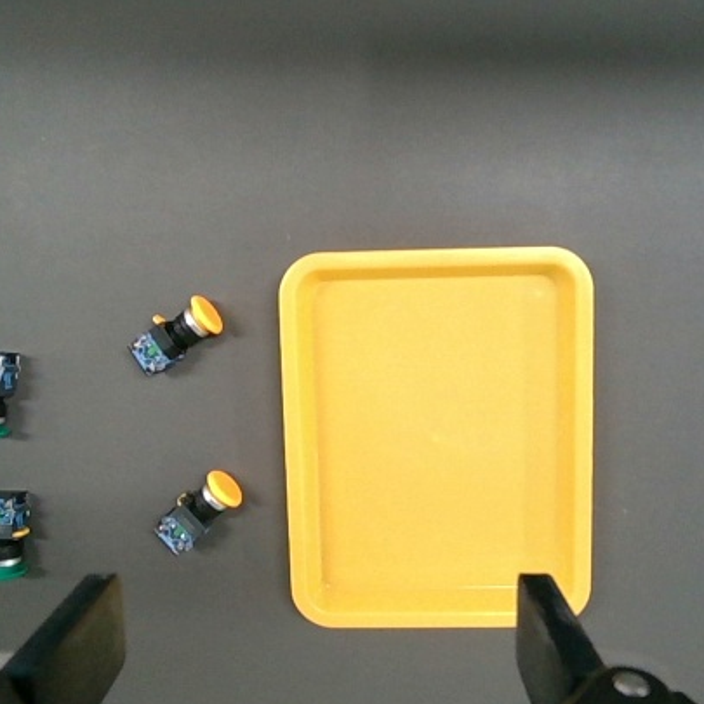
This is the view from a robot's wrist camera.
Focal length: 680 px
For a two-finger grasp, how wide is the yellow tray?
Roughly 26.8 cm.
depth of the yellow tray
Roughly 60.4 cm.
